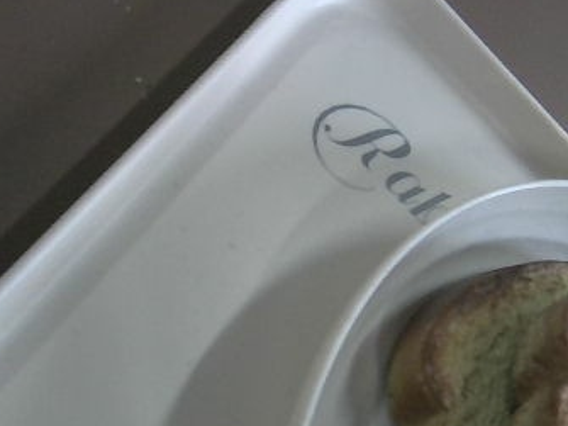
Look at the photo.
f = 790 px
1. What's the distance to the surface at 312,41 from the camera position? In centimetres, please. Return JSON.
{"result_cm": 21.7}
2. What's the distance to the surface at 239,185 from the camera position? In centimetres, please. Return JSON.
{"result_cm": 19.5}
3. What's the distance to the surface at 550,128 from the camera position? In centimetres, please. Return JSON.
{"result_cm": 24.4}
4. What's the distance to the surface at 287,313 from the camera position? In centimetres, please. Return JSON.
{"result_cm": 19.1}
